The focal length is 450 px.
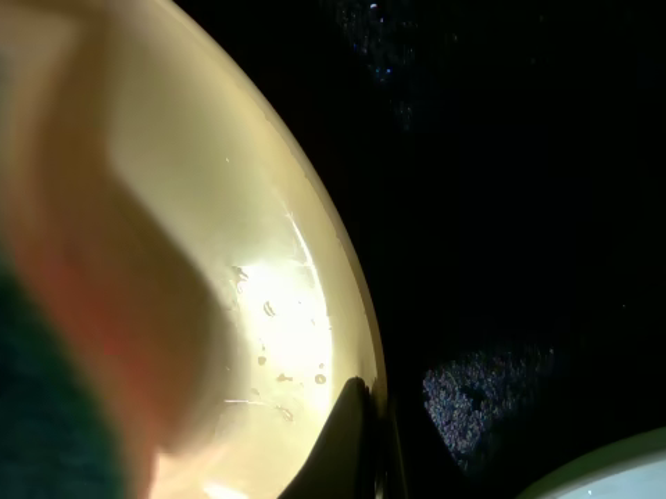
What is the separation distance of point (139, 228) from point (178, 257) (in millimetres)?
10

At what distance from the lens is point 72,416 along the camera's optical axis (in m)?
0.118

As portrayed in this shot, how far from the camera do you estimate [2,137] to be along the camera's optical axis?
10.1 cm

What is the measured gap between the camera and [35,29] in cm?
9.0

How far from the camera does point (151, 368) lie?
10.9 centimetres

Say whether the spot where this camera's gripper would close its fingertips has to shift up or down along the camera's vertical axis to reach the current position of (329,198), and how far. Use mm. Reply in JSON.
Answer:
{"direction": "up", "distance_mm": 44}

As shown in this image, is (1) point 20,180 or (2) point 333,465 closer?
(2) point 333,465

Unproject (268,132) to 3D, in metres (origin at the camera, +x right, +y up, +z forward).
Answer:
(-0.012, 0.022, 0.085)

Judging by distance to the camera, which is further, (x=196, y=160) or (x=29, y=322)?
(x=29, y=322)

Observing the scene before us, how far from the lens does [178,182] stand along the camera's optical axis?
93mm

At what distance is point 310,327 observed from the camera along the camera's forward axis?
0.096 metres

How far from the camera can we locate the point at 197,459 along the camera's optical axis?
115mm

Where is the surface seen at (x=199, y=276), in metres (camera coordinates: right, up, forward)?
(-0.028, -0.006, 0.099)

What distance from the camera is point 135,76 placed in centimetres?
8.8

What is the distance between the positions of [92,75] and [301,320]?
0.064 meters

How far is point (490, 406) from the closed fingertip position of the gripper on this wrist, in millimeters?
28

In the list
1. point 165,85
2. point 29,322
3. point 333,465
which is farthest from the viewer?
point 29,322

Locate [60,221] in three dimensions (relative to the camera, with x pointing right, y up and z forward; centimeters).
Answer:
(-6.0, 0.6, 10.4)

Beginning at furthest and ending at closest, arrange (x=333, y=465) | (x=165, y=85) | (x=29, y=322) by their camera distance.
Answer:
(x=29, y=322), (x=165, y=85), (x=333, y=465)

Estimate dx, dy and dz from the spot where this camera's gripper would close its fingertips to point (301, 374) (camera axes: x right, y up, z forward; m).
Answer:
(-0.014, 0.007, 0.005)

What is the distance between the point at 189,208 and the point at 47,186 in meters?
0.034

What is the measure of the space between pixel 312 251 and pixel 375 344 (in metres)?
0.023

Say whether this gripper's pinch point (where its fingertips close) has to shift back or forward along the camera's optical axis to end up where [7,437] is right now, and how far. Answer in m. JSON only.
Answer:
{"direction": "forward", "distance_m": 0.028}

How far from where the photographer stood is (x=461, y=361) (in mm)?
95

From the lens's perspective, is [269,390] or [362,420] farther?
[269,390]

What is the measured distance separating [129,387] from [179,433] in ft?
0.054

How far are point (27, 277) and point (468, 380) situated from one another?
10.5 centimetres
